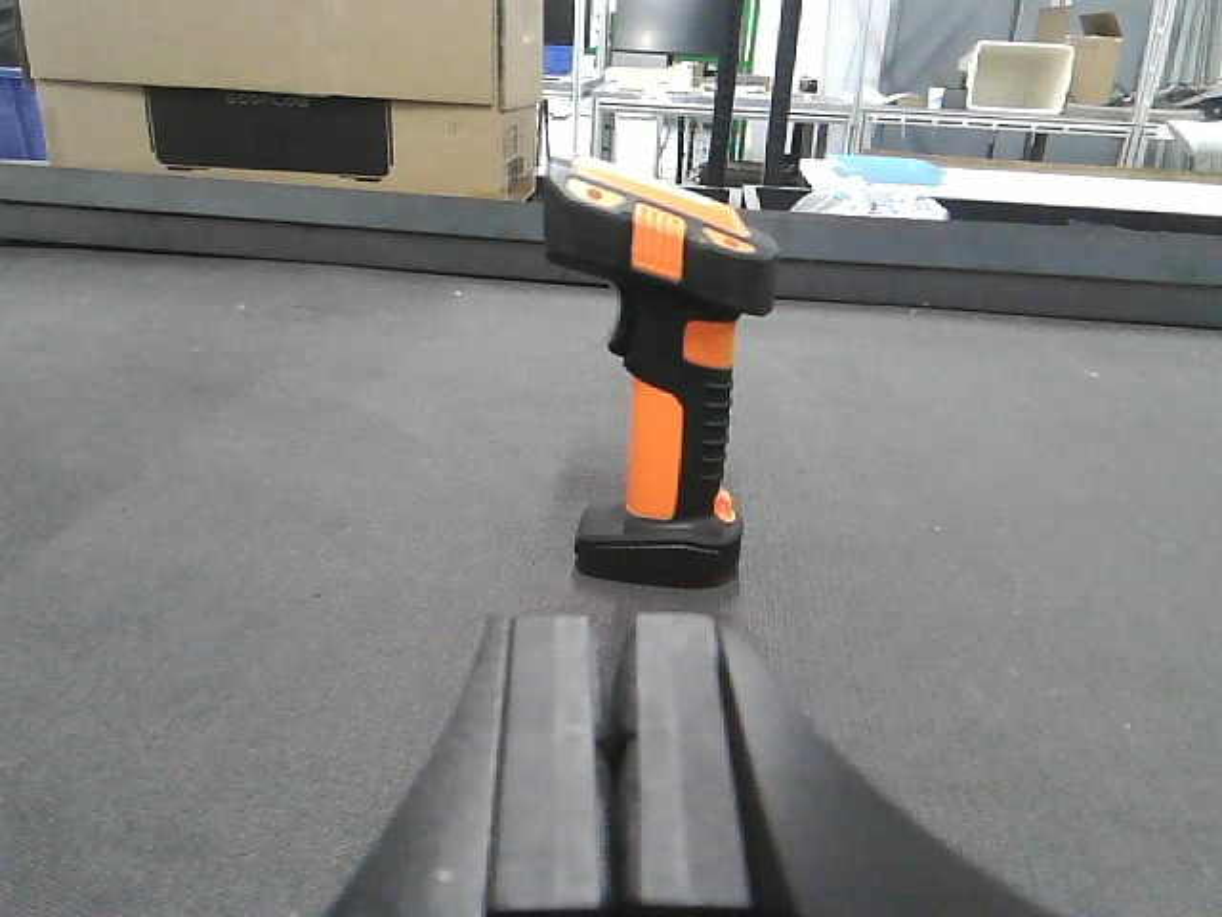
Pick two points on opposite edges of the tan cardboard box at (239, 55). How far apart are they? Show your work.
Physical size ≈ 50.7 cm
Endpoints: (29, 55), (541, 55)
Size in pixels = 541 - 29 = 512 px
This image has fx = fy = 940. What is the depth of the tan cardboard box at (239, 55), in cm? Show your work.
Distance from the camera = focal length · physical size / size in pixels = 940 · 50.7 / 512 = 93.1 cm
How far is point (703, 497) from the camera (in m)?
0.43
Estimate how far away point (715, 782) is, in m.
0.08
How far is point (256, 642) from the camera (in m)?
0.39
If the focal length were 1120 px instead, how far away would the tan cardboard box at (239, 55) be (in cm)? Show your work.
Distance from the camera = focal length · physical size / size in pixels = 1120 · 50.7 / 512 = 110.9 cm
